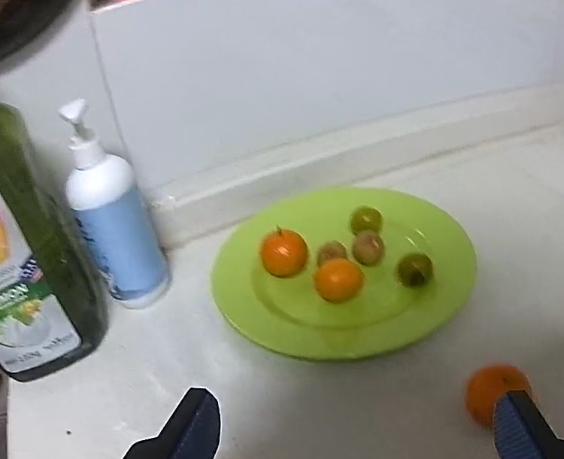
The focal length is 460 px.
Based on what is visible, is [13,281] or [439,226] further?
[439,226]

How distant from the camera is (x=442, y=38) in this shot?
0.49m

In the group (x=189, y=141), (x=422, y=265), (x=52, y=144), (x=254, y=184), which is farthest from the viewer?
(x=254, y=184)

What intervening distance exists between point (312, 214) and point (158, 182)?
159 mm

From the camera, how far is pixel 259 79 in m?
0.44

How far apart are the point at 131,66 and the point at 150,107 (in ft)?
0.15

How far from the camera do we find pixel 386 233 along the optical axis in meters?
0.43

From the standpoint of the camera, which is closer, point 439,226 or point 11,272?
point 11,272

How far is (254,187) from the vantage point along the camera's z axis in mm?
485

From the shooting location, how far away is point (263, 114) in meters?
0.47

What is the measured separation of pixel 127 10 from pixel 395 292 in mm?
337

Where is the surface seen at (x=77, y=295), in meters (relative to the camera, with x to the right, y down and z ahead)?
(-0.168, 0.049, 0.348)

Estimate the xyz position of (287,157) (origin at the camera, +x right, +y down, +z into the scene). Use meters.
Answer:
(0.005, -0.077, 0.495)

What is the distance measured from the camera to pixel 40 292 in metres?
0.32

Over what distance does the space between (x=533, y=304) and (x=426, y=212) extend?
13.7 cm

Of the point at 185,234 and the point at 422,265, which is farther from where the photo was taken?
the point at 185,234

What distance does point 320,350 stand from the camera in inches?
12.21

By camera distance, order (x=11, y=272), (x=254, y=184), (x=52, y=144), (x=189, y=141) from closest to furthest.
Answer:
(x=11, y=272) < (x=52, y=144) < (x=189, y=141) < (x=254, y=184)

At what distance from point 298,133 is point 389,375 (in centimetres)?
28.3

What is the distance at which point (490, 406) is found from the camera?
0.24 meters

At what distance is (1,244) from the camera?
0.29 meters

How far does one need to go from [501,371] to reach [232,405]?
0.595ft

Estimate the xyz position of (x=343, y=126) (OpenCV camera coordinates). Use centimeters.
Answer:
(6.6, -11.6, 50.6)
